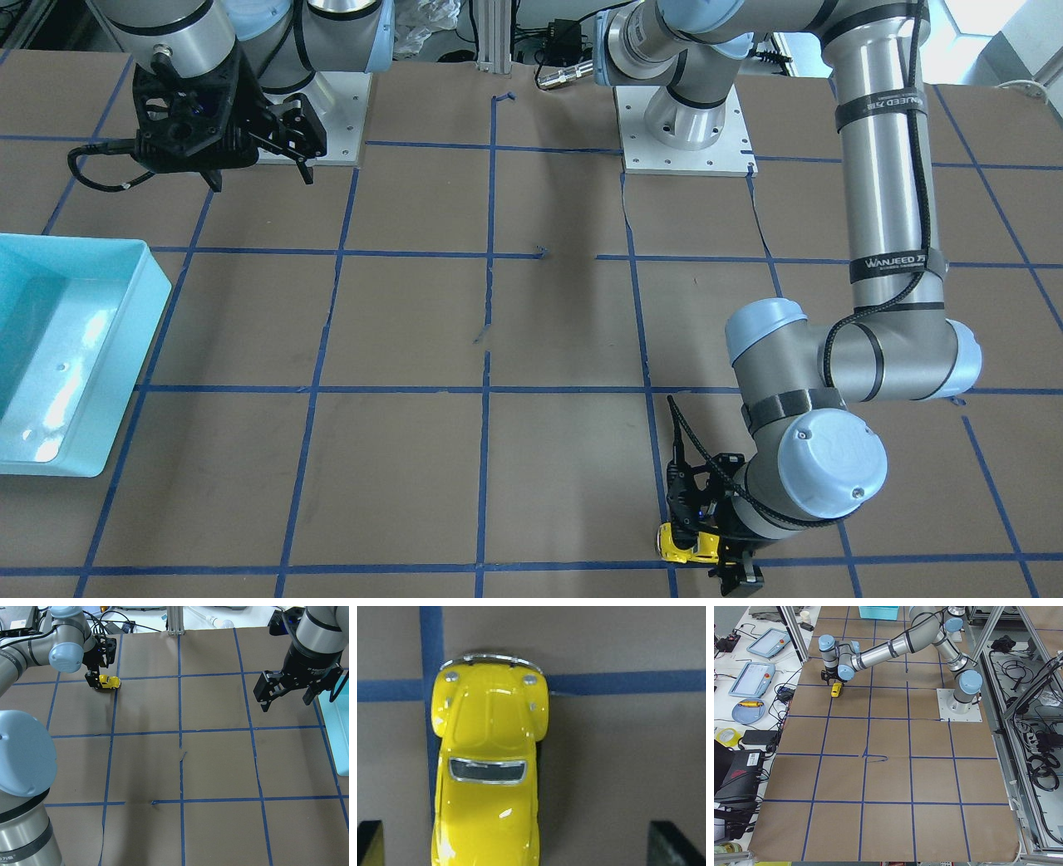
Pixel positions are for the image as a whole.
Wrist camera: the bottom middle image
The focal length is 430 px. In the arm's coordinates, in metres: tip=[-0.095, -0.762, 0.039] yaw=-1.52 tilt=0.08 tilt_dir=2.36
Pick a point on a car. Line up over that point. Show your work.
Car: at (485, 806)
Going straight down, the gripper lands at: (512, 830)
Error right in the image ≈ -0.010 m
Error up in the image ≈ 0.012 m
Image right, in the arm's axes = (cos(yaw), sin(yaw)) = (cos(-1.52), sin(-1.52)) = (0.051, -0.999)
Image up, in the arm's axes = (-sin(yaw), cos(yaw)) = (0.999, 0.051)
Move = error right × image right + error up × image up = -0.010 × (0.051, -0.999) + 0.012 × (0.999, 0.051) = (0.011, 0.011) m
New position = tip + move = (-0.095, -0.762) + (0.011, 0.011) = (-0.084, -0.751) m
Length of the move = √(0.011² + 0.011²) = 0.016 m
Lined up already (within 0.02 m)? 0.016 < 0.02, so yes
